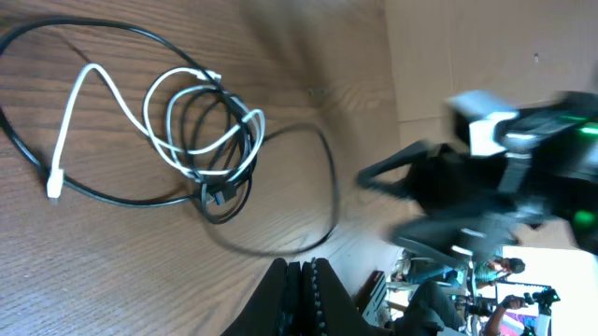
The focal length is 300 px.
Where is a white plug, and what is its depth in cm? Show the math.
Position in the image: (57, 173)
Endpoints: (51, 199), (58, 168)
Size in the image = √((58 - 51)² + (199 - 168)²) = 32 px
True size ≈ 2.2 cm
Distance = focal length · true size / size in the image = 300 · 2.2 / 32 = 20.6 cm
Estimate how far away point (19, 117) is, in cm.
19.8
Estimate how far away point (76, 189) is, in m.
0.22
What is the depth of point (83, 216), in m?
0.23
